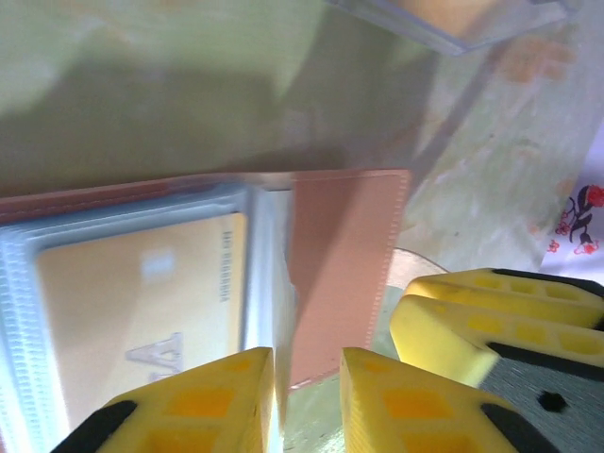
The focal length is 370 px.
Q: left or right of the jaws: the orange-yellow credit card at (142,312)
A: left
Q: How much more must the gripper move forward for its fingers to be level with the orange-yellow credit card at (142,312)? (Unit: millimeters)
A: 7 millimeters
